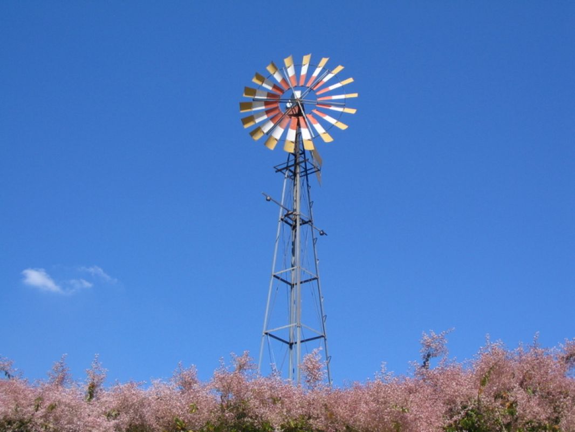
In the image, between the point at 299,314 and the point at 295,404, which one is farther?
the point at 299,314

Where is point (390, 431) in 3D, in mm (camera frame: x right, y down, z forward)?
(1859, 3869, 9828)

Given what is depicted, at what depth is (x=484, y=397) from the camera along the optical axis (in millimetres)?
10680

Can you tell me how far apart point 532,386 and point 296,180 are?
11.9 meters

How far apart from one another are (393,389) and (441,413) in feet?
3.36

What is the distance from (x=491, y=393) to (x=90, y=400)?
8685mm

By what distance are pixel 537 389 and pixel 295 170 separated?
12.6 metres

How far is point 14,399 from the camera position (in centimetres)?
1077

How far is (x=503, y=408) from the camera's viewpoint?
10531 mm

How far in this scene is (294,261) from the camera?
19484mm

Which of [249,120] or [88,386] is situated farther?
[249,120]

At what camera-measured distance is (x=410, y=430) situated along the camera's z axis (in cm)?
976

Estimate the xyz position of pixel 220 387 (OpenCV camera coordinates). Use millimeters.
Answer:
(-1407, 3587, 11438)

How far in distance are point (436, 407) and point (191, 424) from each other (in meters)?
4.94

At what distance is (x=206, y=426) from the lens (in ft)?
36.6

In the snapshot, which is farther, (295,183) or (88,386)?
(295,183)

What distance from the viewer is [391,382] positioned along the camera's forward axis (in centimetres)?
1123

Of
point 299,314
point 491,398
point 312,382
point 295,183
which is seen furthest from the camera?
point 295,183

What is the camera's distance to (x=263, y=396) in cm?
1155

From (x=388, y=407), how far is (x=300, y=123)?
48.5 feet

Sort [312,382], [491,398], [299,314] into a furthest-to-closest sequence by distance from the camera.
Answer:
[299,314]
[312,382]
[491,398]

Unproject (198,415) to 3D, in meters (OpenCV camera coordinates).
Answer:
(-1.80, 4.05, 11.10)

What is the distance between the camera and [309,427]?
11.3 meters
